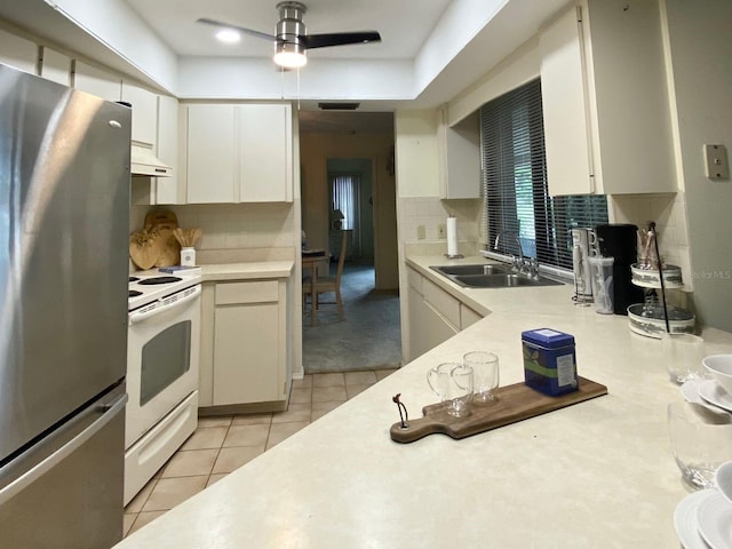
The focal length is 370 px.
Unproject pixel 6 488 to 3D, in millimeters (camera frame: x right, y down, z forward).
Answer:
(-874, 521, 907)

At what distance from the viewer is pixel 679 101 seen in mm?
1366

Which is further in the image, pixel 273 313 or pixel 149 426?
pixel 273 313

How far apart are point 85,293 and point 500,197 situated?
2674mm

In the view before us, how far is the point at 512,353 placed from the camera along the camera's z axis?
1078mm

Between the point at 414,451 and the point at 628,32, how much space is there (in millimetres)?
1674

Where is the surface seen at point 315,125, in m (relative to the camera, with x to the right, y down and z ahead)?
(-0.73, -2.14, 5.36)

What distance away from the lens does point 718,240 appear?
1304mm

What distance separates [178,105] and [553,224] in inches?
106

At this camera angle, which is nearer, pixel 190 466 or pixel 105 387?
pixel 105 387

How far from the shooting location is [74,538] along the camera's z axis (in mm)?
1128

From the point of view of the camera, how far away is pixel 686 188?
52.6 inches

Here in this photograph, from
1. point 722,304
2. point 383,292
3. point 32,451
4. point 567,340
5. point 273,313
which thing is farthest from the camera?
point 383,292

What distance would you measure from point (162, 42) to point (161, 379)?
2108 mm

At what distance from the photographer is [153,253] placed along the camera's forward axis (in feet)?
8.62

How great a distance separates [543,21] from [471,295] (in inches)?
49.6

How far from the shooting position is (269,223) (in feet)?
9.96

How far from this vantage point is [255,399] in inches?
96.4

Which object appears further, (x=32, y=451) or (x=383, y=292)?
(x=383, y=292)

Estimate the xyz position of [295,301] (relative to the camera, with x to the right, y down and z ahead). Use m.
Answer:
(-0.57, 0.22, 3.03)

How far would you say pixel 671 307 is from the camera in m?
1.27

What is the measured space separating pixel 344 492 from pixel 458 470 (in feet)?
0.59

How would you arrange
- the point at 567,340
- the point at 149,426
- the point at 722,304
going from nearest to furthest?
1. the point at 567,340
2. the point at 722,304
3. the point at 149,426
